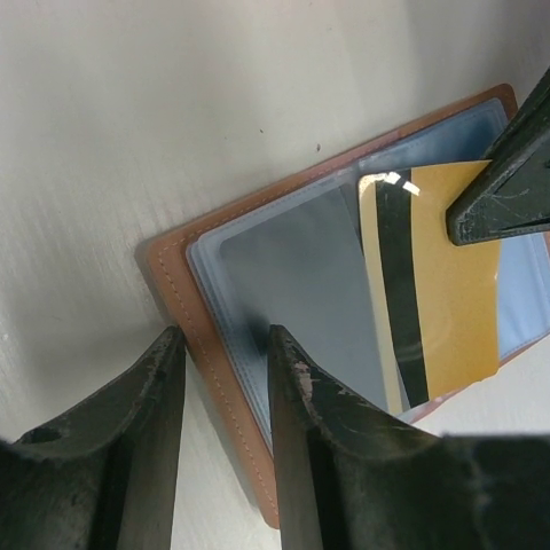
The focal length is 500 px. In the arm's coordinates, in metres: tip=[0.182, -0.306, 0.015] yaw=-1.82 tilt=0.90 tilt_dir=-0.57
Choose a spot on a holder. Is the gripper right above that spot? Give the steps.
Holder: at (172, 269)
Spot straight below the gripper: (224, 337)
Gap right in the image ~ -0.016 m
Gap up in the image ~ 0.021 m
Image right, in the arm's axes = (cos(yaw), sin(yaw)) = (cos(-1.82), sin(-1.82)) = (-0.247, -0.969)
Image up, in the arm's axes = (-sin(yaw), cos(yaw)) = (0.969, -0.247)
Move = gap right * image right + gap up * image up = -0.016 * (-0.247, -0.969) + 0.021 * (0.969, -0.247) = (0.024, 0.010) m
Goal = tip + move = (0.182, -0.306) + (0.024, 0.010) = (0.206, -0.296) m
Distance to move = sqrt(0.024**2 + 0.010**2) = 0.026 m
Lined up (within 0.02 m)? 0.026 >= 0.02, so no
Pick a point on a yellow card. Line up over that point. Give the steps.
Yellow card: at (455, 309)
Spot straight below the gripper: (224, 337)
Gap right in the image ~ 0.087 m
Gap up in the image ~ 0.004 m
Image right, in the arm's axes = (cos(yaw), sin(yaw)) = (cos(-1.82), sin(-1.82)) = (-0.247, -0.969)
Image up, in the arm's axes = (-sin(yaw), cos(yaw)) = (0.969, -0.247)
Move = gap right * image right + gap up * image up = 0.087 * (-0.247, -0.969) + 0.004 * (0.969, -0.247) = (-0.018, -0.085) m
Goal = tip + move = (0.182, -0.306) + (-0.018, -0.085) = (0.164, -0.391) m
Distance to move = sqrt((-0.018)**2 + (-0.085)**2) = 0.087 m
Lined up before the move (within 0.02 m)? 0.087 >= 0.02, so no
